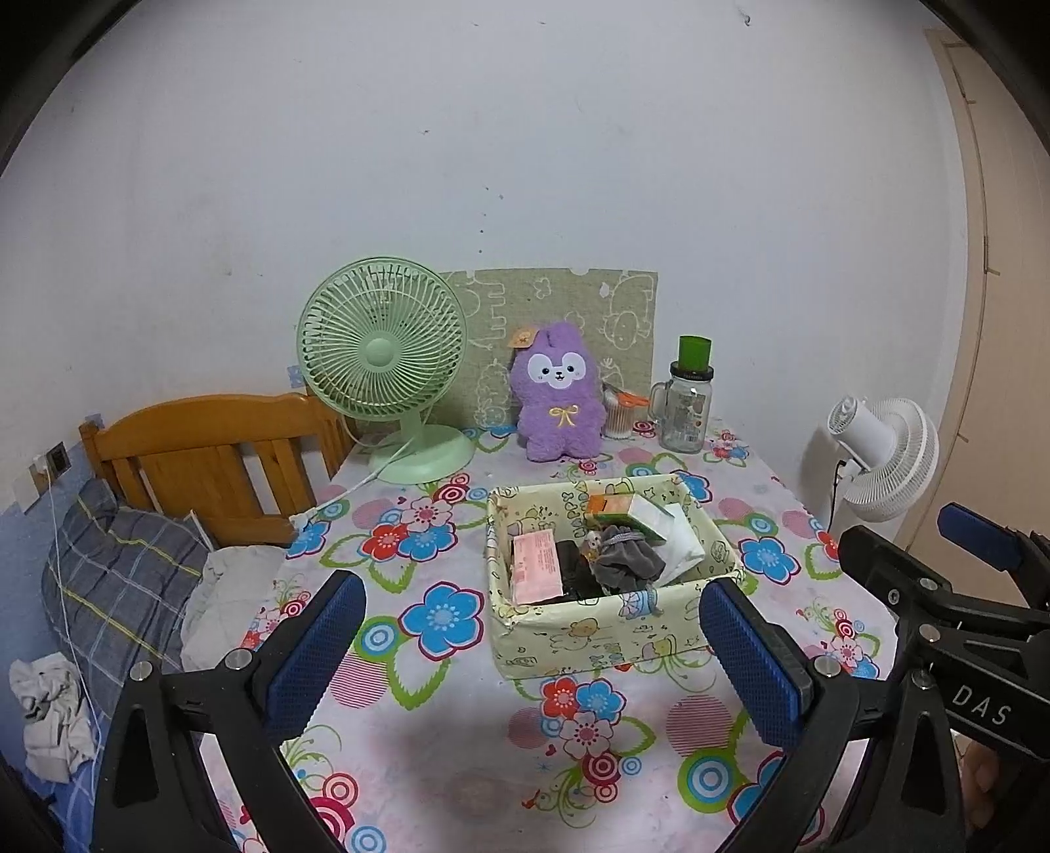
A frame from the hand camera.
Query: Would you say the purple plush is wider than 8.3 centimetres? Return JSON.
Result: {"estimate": true}
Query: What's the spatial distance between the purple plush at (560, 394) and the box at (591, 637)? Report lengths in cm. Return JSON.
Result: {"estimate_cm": 40.5}
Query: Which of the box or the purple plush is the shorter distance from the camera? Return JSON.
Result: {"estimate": "box"}
